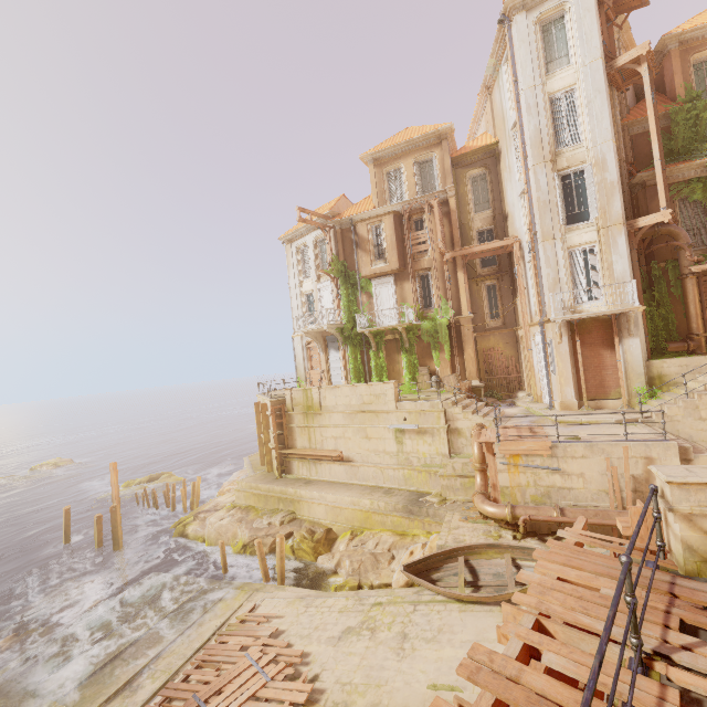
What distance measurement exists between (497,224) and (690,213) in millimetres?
9443

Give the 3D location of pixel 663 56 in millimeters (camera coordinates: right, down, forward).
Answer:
(17230, -16493, 19656)

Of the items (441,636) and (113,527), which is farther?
(113,527)

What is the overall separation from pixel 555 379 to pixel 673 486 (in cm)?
1460

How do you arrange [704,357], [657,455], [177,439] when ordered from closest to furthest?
[657,455] < [704,357] < [177,439]

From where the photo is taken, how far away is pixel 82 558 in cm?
2306

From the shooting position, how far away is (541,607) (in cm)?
390

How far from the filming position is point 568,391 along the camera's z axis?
56.0ft

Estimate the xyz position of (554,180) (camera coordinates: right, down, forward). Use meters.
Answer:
(9.84, -8.48, 17.34)

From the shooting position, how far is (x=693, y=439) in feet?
43.9

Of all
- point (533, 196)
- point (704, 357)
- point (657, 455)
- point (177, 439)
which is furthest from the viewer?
point (177, 439)

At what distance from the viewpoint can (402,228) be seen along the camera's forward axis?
24.5m

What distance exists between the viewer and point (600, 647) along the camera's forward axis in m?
2.30

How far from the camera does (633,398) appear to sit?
15.9 m

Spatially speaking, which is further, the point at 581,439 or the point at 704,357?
the point at 704,357

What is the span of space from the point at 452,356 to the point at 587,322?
8062 mm

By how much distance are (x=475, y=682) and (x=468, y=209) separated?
25.7m

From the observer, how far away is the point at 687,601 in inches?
154

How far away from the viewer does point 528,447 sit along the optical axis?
12750 mm

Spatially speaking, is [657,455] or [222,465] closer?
[657,455]

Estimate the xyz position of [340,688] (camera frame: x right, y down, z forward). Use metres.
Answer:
(-0.34, 9.00, 9.48)

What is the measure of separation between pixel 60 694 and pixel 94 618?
4432 mm

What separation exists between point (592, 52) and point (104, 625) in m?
33.6
